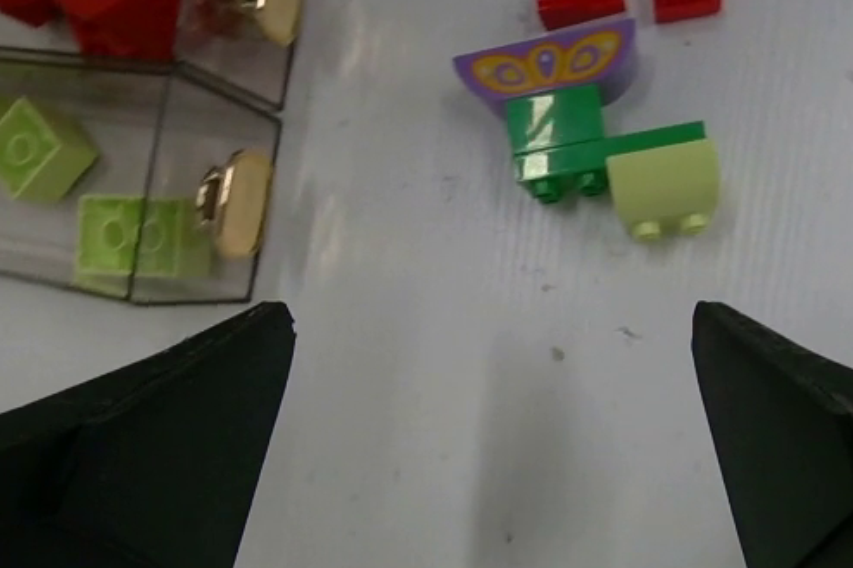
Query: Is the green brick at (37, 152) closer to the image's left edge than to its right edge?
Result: Yes.
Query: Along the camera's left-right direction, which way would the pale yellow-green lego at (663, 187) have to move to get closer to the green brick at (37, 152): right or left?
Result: Left.
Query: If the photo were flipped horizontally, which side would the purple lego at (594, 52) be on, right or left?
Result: Left.
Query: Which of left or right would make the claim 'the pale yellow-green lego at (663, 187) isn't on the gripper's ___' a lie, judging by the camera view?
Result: Right.
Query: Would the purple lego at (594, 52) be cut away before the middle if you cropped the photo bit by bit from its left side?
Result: No.
